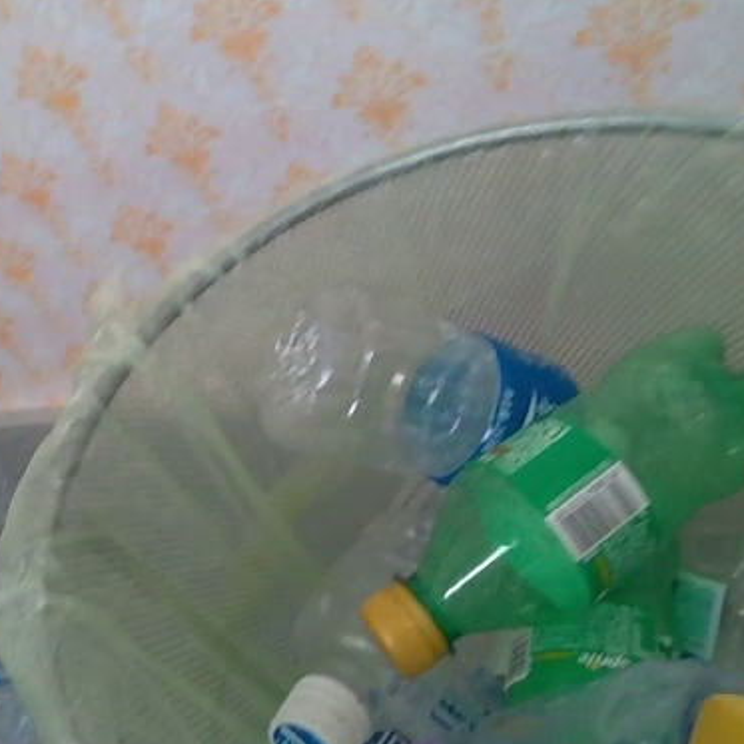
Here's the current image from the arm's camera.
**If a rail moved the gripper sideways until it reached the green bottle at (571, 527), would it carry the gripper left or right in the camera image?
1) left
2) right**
2

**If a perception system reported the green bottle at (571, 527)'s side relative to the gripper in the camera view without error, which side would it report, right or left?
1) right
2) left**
1

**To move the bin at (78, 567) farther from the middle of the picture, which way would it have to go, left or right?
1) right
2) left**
2

